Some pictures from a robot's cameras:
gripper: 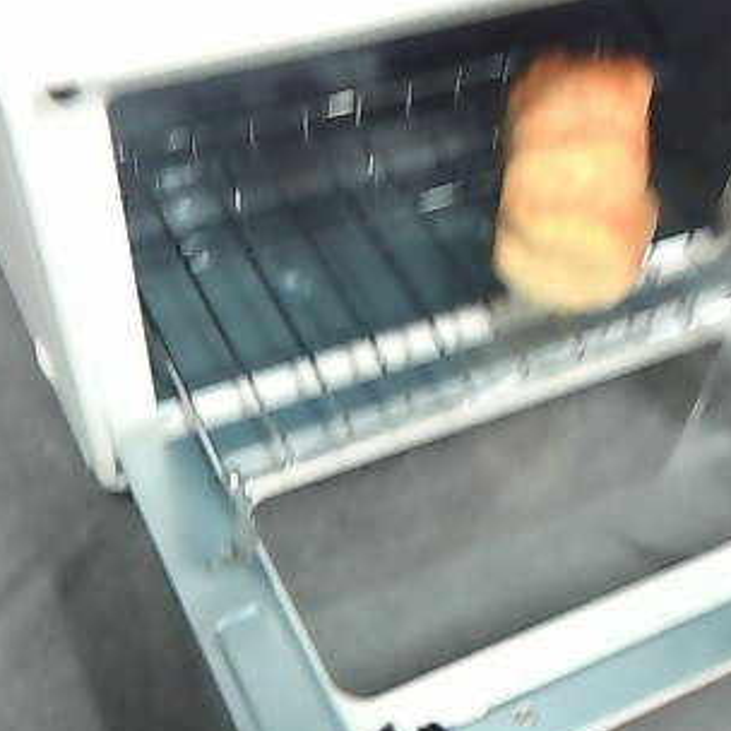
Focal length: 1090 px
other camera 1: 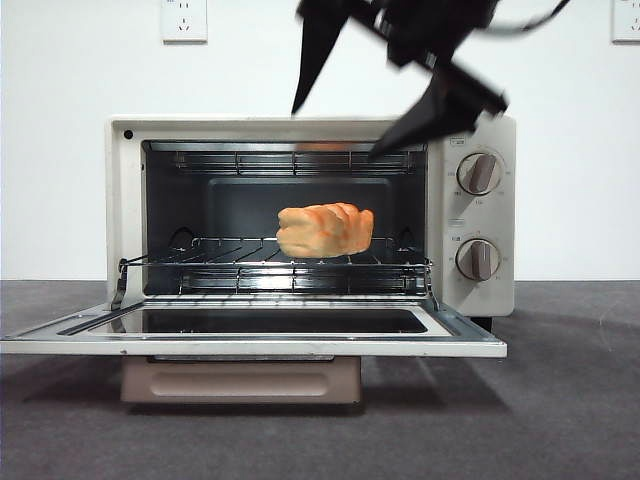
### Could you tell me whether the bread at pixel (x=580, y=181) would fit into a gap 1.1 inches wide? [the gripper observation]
No.

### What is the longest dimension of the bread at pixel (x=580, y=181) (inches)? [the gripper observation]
3.5 inches.

